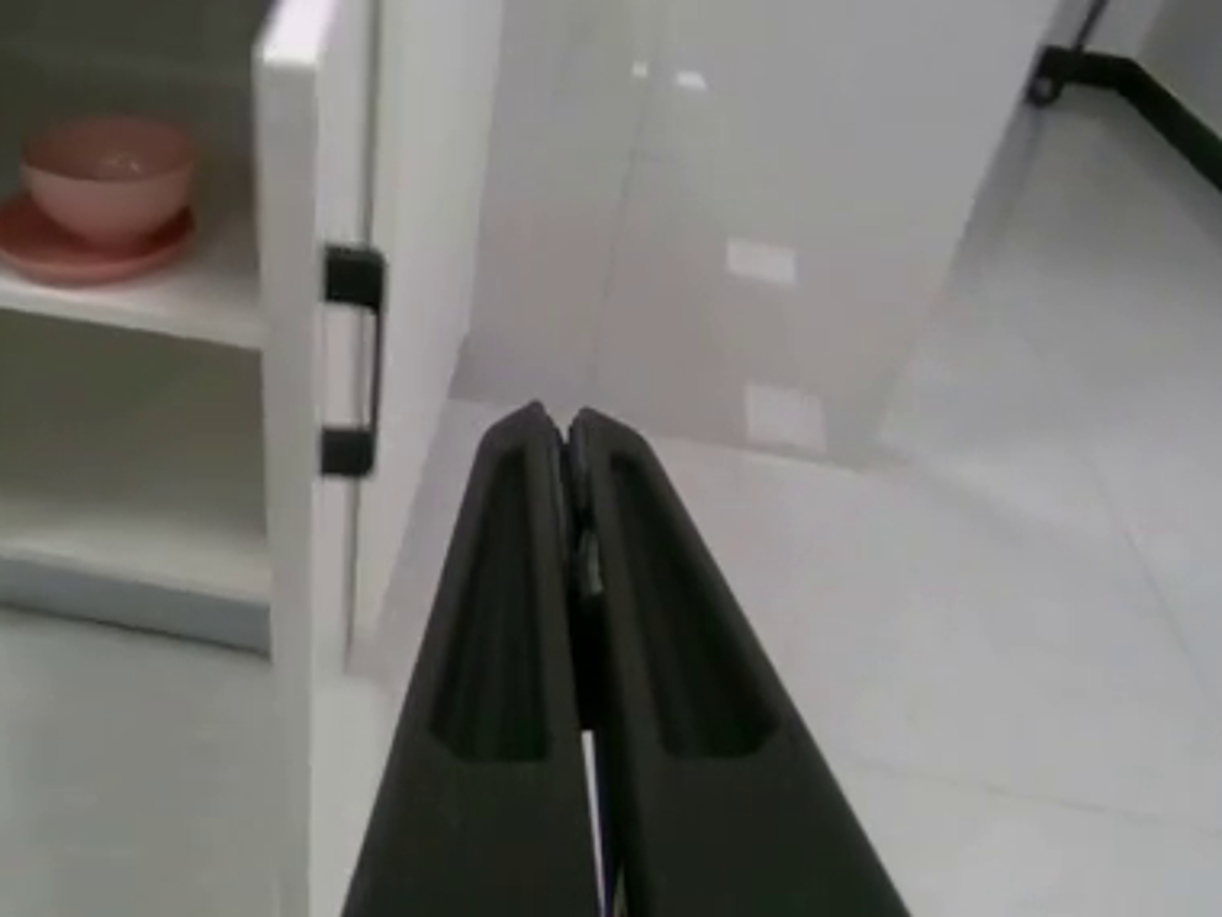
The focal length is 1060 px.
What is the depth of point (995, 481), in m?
1.388
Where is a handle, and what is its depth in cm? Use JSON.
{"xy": [355, 278], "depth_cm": 36.6}
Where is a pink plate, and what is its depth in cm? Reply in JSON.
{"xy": [33, 246], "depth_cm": 84.0}
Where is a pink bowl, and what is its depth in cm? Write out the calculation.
Position in the image: (127, 194)
Opposite edges: (27, 181), (191, 181)
Apparent size = 191 - 27 = 164 px
Real size ≈ 12.4 cm
Distance = focal length × real size / apparent size = 1060 × 12.4 / 164 = 80.1 cm
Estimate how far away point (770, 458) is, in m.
1.385
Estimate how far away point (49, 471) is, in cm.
105.3
